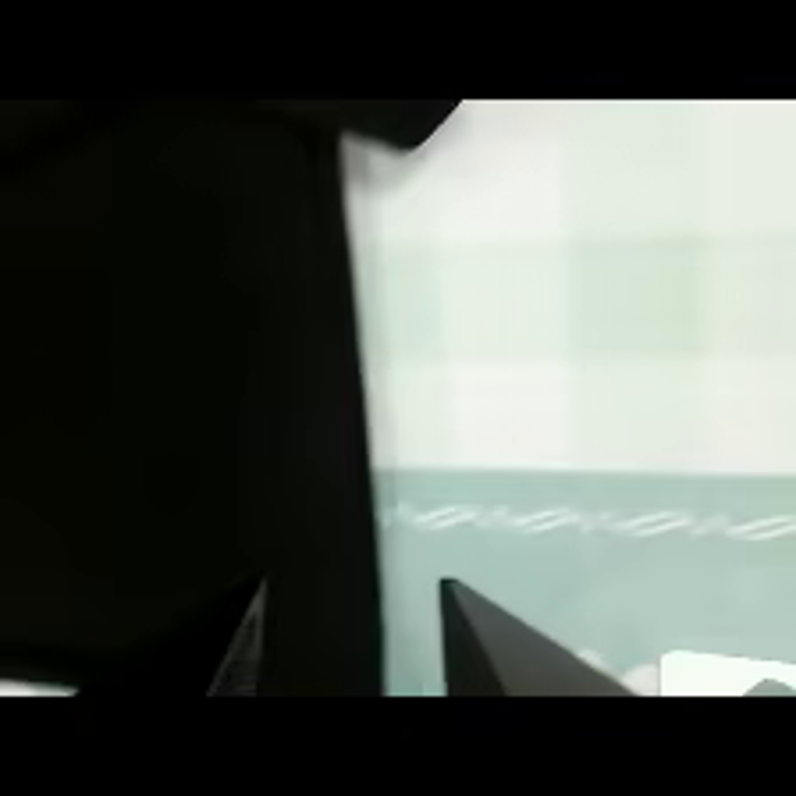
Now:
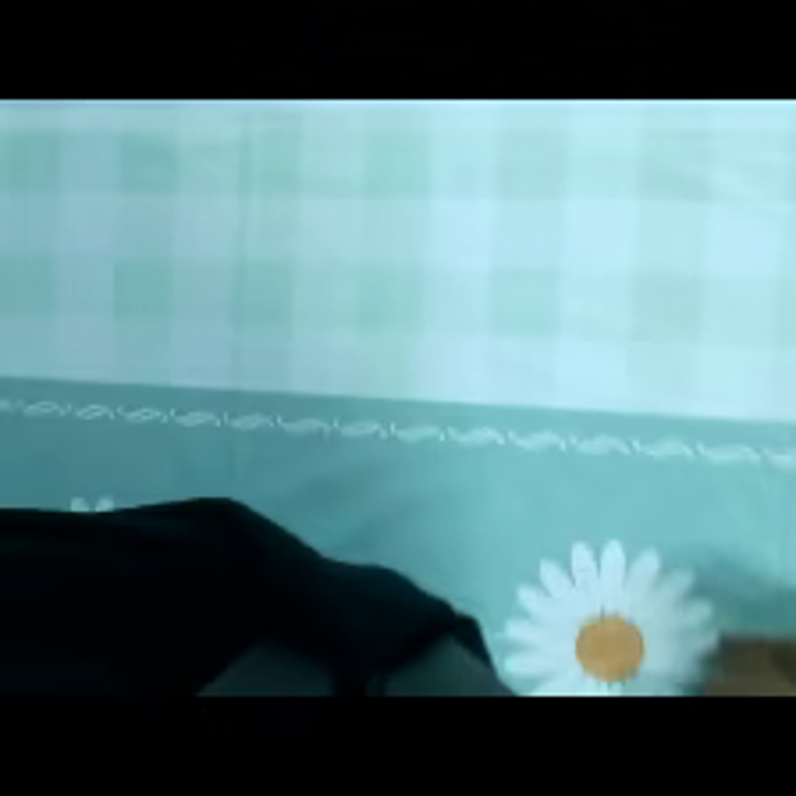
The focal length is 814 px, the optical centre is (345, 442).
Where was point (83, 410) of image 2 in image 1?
out of view
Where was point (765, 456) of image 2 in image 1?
out of view
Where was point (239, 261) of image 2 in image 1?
out of view
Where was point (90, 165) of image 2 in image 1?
out of view
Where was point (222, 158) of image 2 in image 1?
out of view
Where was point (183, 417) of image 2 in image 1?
out of view
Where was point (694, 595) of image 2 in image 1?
out of view
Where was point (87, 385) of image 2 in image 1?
out of view
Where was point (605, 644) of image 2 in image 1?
out of view
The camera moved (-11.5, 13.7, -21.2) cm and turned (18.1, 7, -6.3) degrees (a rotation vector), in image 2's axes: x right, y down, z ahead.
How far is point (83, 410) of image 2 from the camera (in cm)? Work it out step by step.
Same point in image 1: out of view, so can't triangulate
Depth ≈ 53.8 cm
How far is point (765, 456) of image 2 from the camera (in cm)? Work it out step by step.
Same point in image 1: out of view, so can't triangulate
Depth ≈ 47.5 cm
